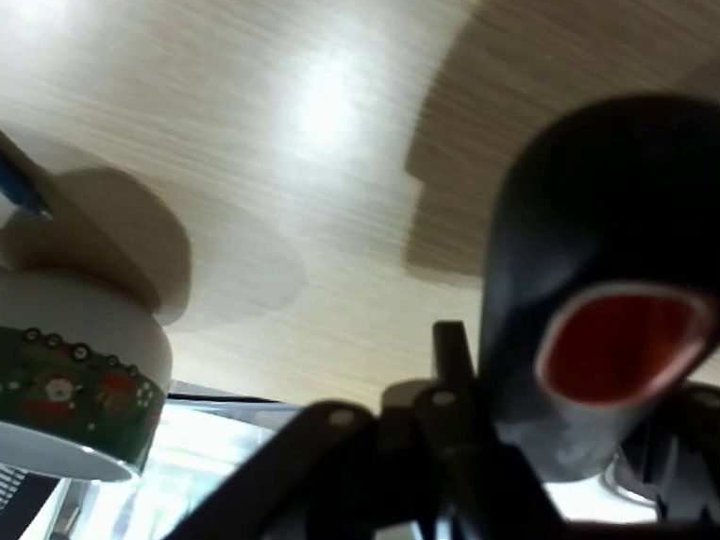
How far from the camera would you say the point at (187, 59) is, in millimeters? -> 222 mm
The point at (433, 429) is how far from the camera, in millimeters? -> 116 mm
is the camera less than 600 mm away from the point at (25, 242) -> Yep
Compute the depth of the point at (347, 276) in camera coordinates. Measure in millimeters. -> 323 mm
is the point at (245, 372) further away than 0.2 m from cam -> Yep
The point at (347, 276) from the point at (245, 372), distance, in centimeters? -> 17.1 cm
